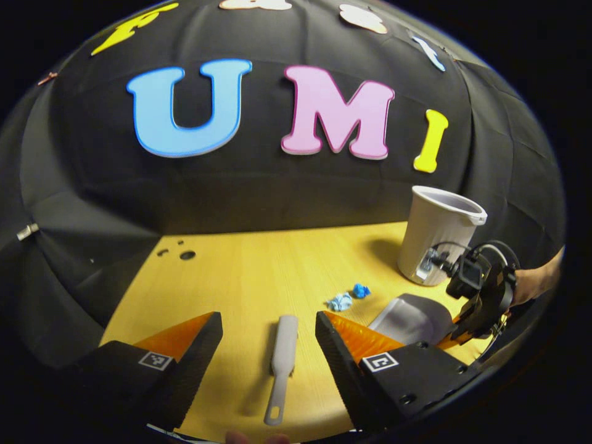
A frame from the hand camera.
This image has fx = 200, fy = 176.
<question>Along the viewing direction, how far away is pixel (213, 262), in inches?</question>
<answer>It's 20.9 in away.</answer>
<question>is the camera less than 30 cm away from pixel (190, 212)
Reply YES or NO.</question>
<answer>NO</answer>
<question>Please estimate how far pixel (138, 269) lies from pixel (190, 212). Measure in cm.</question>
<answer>Somewhere around 27.2 cm.</answer>
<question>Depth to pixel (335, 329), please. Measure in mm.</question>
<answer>The depth is 111 mm.</answer>
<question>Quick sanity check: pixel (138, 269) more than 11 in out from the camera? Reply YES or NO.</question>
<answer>YES</answer>
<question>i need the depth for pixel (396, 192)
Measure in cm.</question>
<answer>Estimated at 62.8 cm.</answer>
